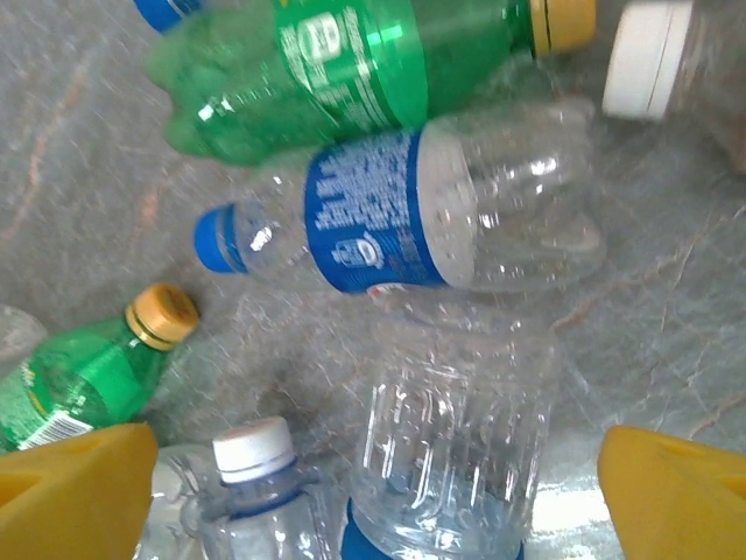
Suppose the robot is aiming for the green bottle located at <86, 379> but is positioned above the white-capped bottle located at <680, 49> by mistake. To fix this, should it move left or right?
left
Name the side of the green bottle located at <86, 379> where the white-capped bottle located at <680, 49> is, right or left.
right
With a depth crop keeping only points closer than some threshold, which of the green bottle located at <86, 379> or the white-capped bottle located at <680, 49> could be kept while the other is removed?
the white-capped bottle
